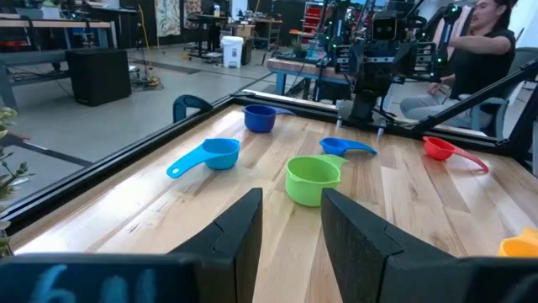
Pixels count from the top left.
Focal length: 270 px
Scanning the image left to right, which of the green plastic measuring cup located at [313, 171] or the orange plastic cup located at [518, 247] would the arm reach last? the orange plastic cup
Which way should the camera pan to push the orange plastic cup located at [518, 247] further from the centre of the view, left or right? left
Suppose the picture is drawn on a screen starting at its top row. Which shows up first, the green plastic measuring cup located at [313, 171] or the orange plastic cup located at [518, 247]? the green plastic measuring cup
